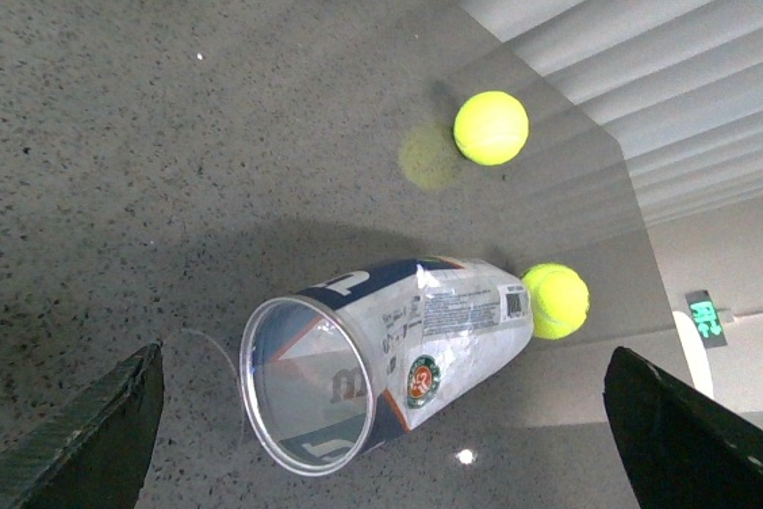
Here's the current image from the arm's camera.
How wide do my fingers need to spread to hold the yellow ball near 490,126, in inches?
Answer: 2.6 inches
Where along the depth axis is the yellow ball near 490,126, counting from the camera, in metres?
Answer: 0.483 metres
